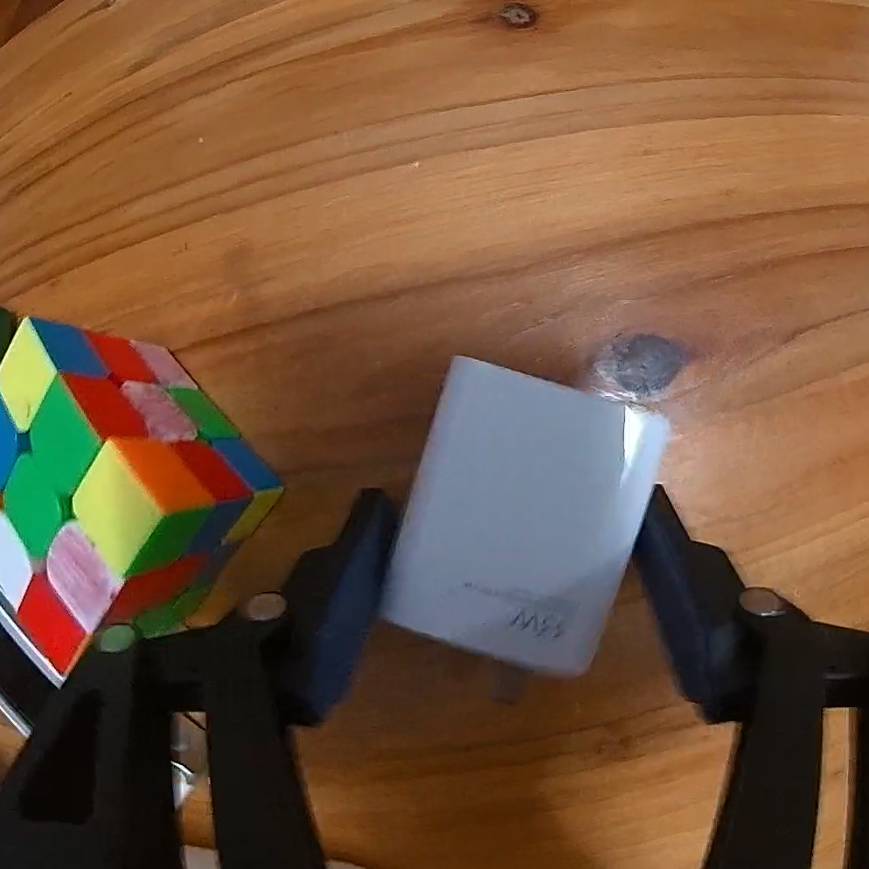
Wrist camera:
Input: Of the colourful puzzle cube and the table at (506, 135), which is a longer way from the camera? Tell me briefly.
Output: I think the table.
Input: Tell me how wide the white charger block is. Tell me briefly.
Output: Just about 4.2cm.
